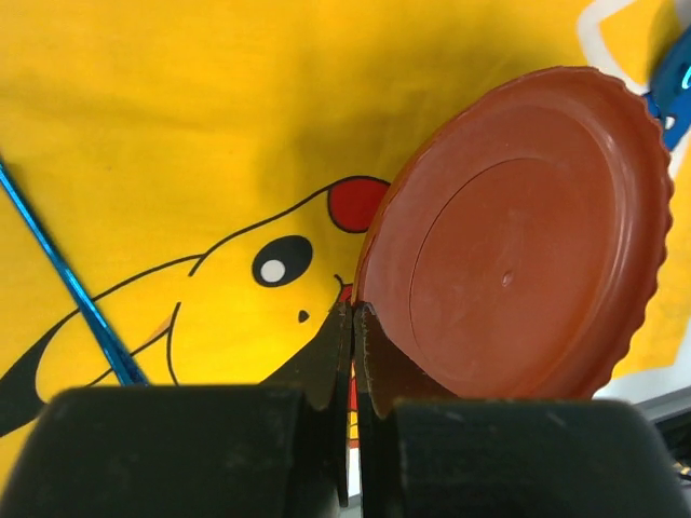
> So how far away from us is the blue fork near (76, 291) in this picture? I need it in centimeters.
roughly 16.9 cm
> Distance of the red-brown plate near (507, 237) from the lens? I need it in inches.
roughly 7.3 in
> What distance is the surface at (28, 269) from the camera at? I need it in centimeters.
roughly 15.9 cm
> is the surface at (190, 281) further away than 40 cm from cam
no
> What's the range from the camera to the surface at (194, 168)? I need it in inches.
roughly 6.4 in
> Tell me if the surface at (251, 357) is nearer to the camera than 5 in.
no
